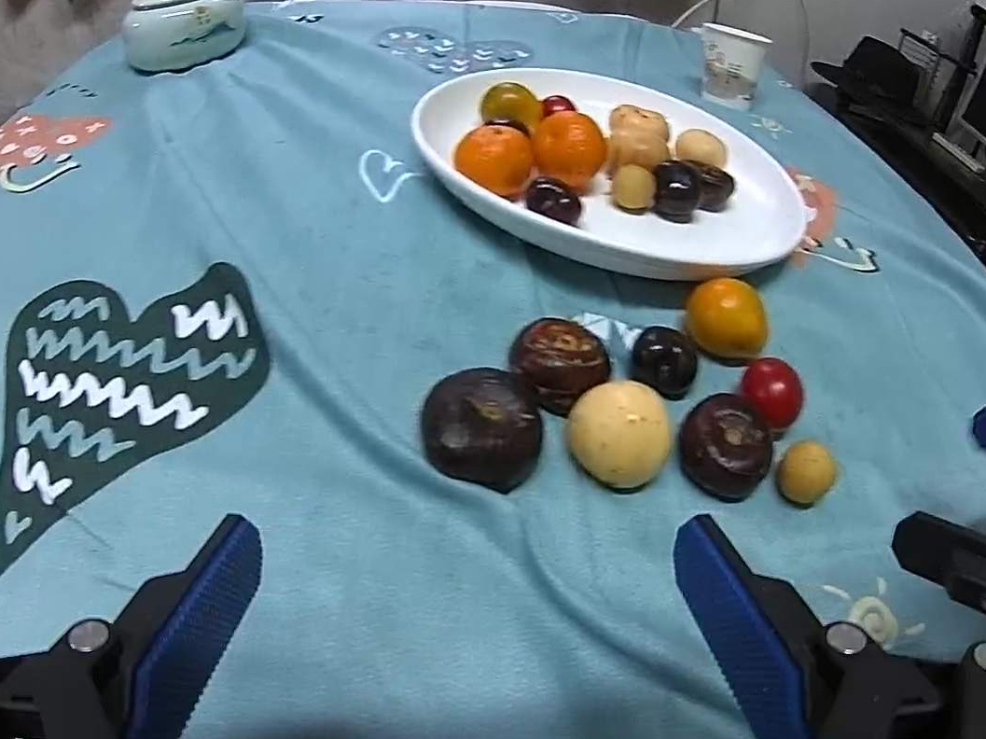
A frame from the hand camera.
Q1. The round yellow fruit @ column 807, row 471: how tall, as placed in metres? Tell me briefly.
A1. I'd say 0.020 m.

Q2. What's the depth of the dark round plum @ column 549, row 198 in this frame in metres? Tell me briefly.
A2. Around 0.281 m.

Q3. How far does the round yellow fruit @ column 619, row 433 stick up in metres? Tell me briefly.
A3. It's 0.028 m tall.

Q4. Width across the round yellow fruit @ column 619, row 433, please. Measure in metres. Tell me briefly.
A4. It's about 0.037 m across.

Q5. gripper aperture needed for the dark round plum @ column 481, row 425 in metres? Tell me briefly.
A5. Close to 0.042 m.

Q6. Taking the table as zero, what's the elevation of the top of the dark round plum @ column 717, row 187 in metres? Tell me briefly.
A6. It reaches 0.025 m.

